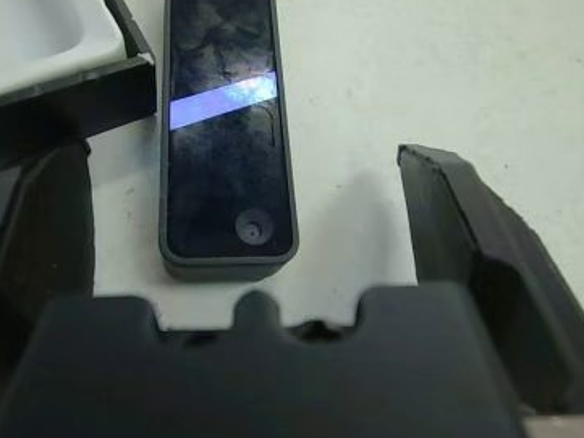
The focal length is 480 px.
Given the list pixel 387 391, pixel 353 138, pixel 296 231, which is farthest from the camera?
pixel 353 138

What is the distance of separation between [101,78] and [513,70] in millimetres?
147

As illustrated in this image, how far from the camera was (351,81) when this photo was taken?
6.39 inches

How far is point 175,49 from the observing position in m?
0.129

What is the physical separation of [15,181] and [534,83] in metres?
0.175

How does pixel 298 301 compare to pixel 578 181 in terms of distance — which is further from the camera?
pixel 578 181

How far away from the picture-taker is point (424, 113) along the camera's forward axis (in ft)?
0.538

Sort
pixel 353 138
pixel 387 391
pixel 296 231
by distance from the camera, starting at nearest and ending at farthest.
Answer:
1. pixel 387 391
2. pixel 296 231
3. pixel 353 138

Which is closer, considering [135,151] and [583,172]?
[135,151]

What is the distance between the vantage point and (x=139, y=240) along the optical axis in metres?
0.126

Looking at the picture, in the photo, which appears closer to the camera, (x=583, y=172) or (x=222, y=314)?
(x=222, y=314)

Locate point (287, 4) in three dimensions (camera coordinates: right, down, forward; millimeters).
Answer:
(-2, -77, 168)

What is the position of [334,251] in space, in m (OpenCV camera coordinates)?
(0.012, 0.009, 0.139)

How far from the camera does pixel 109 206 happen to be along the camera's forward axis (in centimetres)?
12.7

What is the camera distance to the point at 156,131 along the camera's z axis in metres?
0.137

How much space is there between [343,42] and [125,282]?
0.358 ft

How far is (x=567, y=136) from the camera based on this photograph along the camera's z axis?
0.175 m

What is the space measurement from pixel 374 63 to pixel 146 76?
83 mm

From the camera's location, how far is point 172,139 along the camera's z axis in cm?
11.9

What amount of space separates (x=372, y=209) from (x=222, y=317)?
0.056m

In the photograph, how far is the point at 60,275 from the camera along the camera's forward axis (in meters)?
0.099

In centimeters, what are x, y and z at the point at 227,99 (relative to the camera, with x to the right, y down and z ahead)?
(-1.7, -3.2, 12.7)
